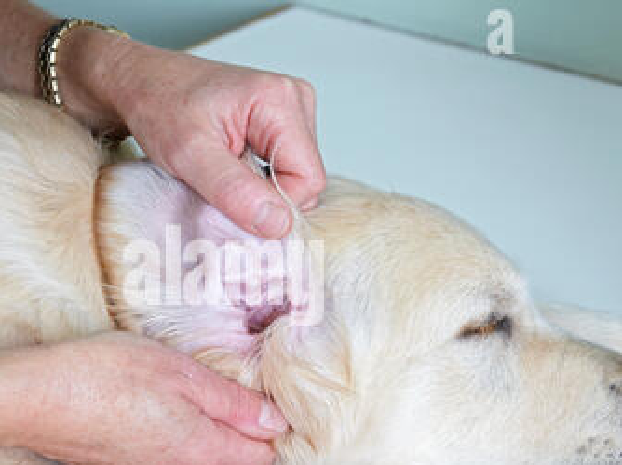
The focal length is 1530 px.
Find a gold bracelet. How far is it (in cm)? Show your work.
Pixel: (53, 54)
Edges: (41, 90), (84, 19)
Apparent span = √((84 - 41)² + (90 - 19)²) = 83 px
Real span ≈ 5.0 cm
Depth = focal length × real span / apparent span = 1530 × 5.0 / 83 = 92.2 cm
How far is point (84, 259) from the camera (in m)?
0.806
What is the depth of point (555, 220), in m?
1.126
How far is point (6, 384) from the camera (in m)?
0.722
